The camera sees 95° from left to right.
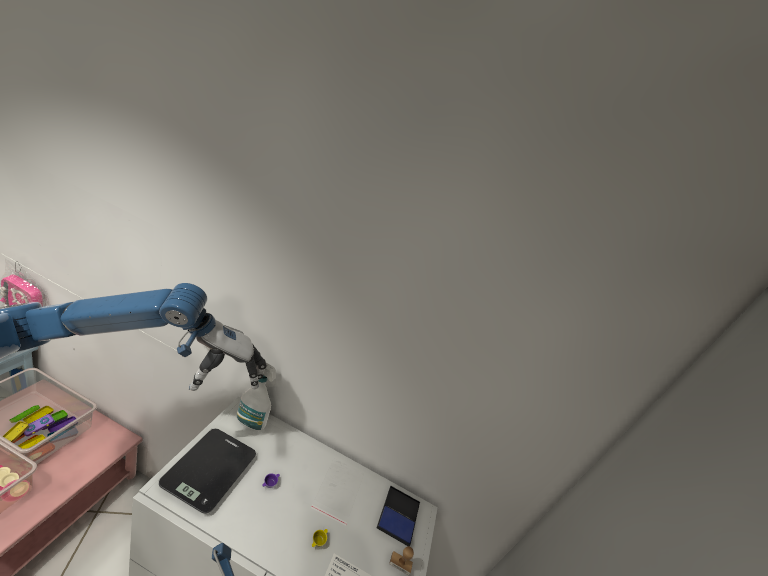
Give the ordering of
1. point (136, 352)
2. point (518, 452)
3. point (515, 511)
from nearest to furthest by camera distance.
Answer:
point (518, 452) → point (515, 511) → point (136, 352)

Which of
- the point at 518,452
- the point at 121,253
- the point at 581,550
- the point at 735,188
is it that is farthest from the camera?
the point at 121,253

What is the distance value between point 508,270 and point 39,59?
1469 mm

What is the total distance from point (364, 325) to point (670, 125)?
32.08 inches

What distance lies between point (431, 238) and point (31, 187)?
1.416 metres

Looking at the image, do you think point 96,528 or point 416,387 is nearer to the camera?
point 416,387

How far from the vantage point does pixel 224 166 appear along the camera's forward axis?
97.8 centimetres

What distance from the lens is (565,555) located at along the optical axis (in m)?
0.909

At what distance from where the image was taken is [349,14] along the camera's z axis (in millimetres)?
759

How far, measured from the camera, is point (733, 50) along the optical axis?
0.608 metres

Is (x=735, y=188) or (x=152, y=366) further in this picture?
(x=152, y=366)

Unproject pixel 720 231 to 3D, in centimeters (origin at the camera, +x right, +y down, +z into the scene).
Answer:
(67.1, -11.3, 70.2)

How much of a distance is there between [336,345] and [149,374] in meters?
0.871

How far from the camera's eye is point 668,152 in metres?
0.682

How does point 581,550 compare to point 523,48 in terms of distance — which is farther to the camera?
point 581,550

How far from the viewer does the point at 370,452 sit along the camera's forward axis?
1198 mm

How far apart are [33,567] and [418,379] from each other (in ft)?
5.314

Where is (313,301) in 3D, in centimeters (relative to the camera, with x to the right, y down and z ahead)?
(-21.0, 4.0, 104.9)

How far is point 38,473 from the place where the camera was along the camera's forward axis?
1.326 metres

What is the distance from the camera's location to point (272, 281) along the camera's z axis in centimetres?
106.7

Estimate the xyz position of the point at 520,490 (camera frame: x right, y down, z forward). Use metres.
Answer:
(0.415, 0.615, 1.069)

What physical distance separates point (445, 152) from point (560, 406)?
71.7 centimetres

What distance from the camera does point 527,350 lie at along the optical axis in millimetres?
906
